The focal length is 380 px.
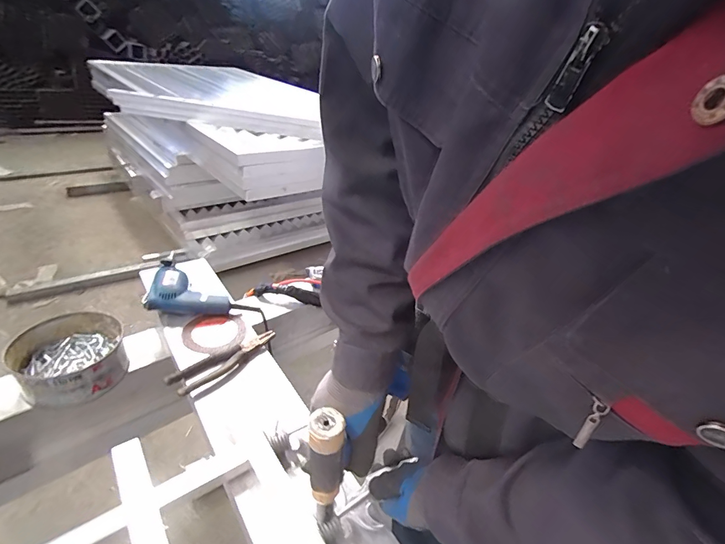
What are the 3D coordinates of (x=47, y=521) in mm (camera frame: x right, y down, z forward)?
(-864, 685, 1050)

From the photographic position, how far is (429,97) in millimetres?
238

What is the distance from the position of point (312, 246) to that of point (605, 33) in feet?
6.920

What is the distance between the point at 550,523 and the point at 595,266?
0.875 ft

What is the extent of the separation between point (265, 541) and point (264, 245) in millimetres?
1775

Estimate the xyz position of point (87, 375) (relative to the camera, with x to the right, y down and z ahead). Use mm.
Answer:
(-452, 170, 628)

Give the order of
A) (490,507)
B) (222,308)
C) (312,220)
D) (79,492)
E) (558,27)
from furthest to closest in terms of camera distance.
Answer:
(312,220) → (79,492) → (222,308) → (490,507) → (558,27)

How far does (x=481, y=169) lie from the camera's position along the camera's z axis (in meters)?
0.205

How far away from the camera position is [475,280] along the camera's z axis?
217 mm

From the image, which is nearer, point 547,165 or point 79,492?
point 547,165

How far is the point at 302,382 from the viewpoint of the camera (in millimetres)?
1470

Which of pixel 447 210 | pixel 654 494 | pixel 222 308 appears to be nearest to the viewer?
pixel 447 210

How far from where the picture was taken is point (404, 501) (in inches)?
17.87

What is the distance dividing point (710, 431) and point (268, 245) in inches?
82.14

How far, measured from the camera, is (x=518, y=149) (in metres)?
0.182

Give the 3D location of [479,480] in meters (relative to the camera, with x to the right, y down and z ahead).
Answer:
(0.119, 0.211, 0.388)

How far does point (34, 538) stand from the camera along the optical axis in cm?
102.6

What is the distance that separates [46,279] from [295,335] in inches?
66.95

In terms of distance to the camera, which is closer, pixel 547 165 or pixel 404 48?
pixel 547 165

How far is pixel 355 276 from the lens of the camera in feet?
1.295

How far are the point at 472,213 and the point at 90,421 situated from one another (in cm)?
80.2

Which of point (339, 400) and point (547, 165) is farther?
point (339, 400)

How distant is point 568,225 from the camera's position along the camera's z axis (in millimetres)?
166
